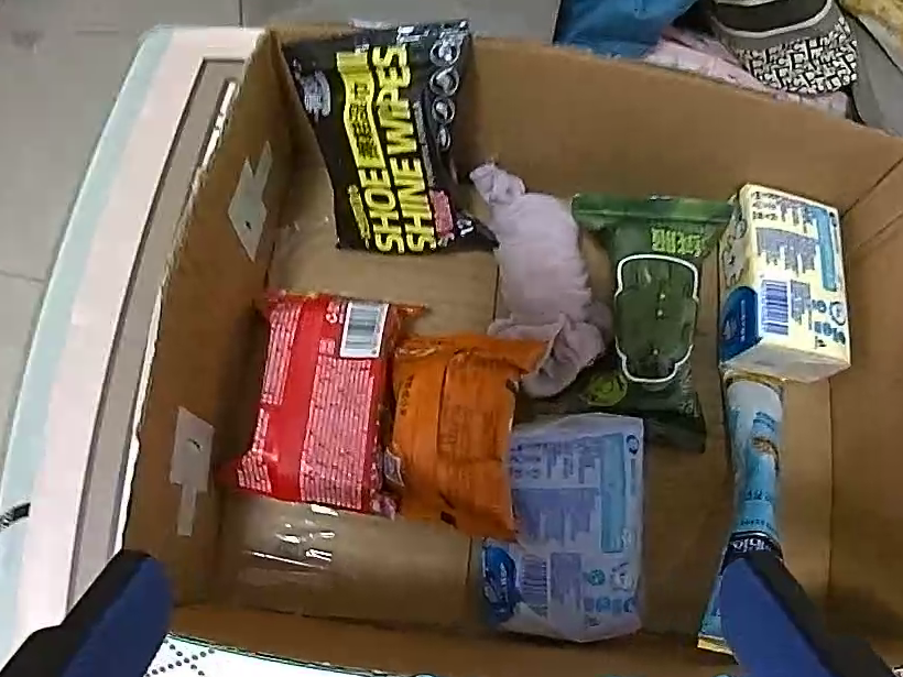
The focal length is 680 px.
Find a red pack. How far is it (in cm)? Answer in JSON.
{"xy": [316, 402], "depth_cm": 28.3}
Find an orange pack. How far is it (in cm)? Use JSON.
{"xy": [454, 429], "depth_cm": 27.3}
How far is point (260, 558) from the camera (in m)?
0.299
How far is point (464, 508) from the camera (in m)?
0.269
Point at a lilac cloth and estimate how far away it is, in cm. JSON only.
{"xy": [547, 270], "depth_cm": 31.2}
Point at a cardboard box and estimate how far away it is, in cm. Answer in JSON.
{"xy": [894, 380], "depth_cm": 28.6}
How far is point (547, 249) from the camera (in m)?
0.315
